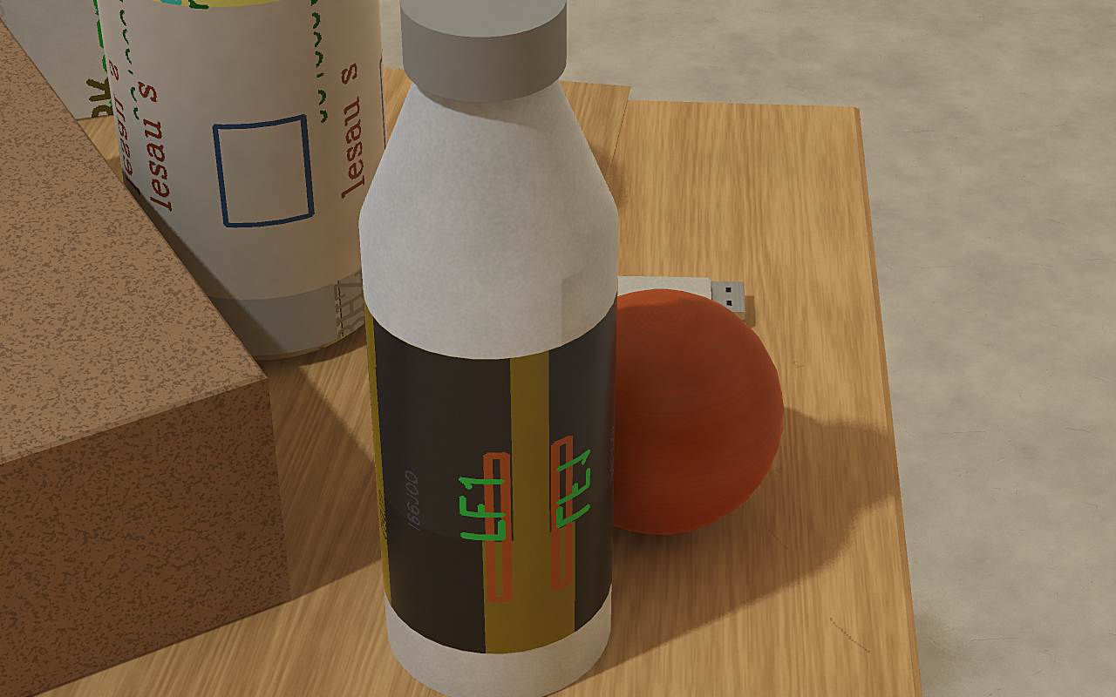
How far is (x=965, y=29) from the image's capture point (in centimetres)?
215.4

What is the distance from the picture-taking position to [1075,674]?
1420 mm

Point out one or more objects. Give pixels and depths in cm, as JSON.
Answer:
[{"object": "ball", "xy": [689, 412], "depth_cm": 45.8}]

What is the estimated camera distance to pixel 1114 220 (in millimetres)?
1867

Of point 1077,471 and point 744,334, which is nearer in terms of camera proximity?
point 744,334

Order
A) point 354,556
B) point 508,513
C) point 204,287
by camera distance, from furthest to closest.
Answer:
point 204,287 → point 354,556 → point 508,513

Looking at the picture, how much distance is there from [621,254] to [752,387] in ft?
0.42

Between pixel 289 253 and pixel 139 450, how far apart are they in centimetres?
10.4

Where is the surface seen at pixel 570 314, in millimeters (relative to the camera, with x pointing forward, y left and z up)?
(396, -2, 6)

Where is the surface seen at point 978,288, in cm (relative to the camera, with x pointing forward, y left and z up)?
(178.4, -35.7, 5.1)

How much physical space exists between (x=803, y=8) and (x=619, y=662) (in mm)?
1798

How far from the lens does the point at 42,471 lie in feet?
1.38

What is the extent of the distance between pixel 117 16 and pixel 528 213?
0.517 ft

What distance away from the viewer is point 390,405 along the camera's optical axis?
1.359 ft

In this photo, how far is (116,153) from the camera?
0.63 meters

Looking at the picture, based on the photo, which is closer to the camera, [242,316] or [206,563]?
[206,563]

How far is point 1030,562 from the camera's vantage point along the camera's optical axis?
1510mm

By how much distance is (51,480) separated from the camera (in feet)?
1.39
